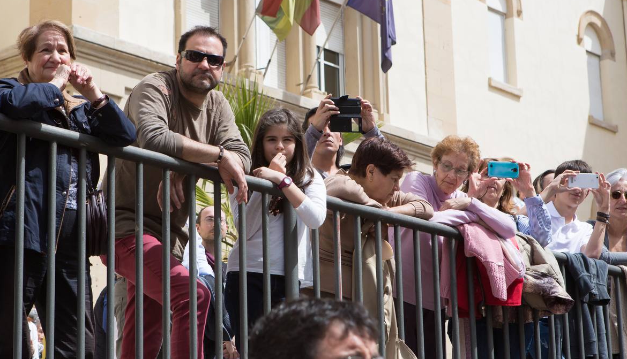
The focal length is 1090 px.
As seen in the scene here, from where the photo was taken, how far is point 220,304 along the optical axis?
15.6 ft

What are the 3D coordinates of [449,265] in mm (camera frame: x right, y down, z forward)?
(735, 465, 5958)

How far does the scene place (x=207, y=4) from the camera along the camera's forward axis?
1523 centimetres

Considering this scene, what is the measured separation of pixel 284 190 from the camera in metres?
5.09

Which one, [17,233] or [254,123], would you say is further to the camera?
[254,123]

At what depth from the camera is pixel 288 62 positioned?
53.9 feet

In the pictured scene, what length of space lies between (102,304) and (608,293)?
10.1 ft

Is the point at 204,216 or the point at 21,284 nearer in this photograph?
the point at 21,284

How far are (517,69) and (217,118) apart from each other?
16119mm

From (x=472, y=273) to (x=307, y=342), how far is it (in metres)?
3.04

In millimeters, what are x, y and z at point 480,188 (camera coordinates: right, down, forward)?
(1025, 56, 6752)

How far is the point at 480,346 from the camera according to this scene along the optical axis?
245 inches

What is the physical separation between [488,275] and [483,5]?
48.2 ft

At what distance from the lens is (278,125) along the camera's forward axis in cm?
538

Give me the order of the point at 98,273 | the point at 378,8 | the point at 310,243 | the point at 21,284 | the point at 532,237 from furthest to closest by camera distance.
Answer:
the point at 378,8 > the point at 98,273 > the point at 532,237 > the point at 310,243 > the point at 21,284

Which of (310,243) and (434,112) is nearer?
(310,243)

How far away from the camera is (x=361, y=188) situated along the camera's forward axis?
5541mm

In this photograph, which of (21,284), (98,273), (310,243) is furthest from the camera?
(98,273)

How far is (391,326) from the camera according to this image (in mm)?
5512

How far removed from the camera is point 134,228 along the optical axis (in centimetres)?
485

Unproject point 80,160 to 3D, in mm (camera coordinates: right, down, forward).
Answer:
(-937, -76, 4374)

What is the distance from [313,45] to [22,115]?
12.5 m

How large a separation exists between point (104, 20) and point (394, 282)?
26.4 ft
